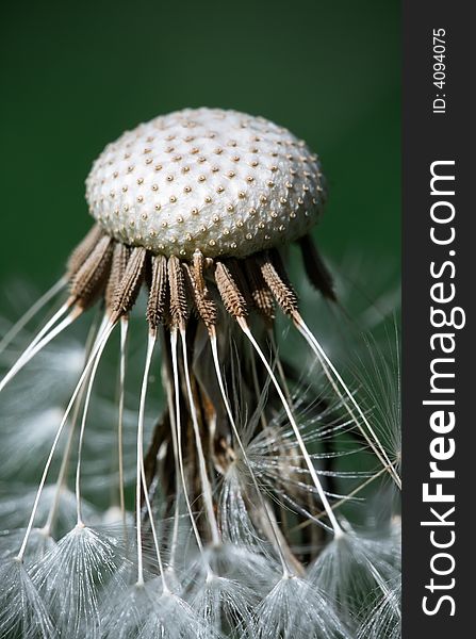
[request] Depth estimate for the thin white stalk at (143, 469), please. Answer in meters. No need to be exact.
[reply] 0.09
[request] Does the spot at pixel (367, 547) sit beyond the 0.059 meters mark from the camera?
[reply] Yes
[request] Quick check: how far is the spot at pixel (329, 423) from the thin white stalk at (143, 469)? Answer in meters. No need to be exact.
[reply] 0.01
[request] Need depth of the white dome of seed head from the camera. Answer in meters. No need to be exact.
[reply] 0.09
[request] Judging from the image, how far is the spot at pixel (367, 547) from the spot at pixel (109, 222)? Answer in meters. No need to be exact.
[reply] 0.02
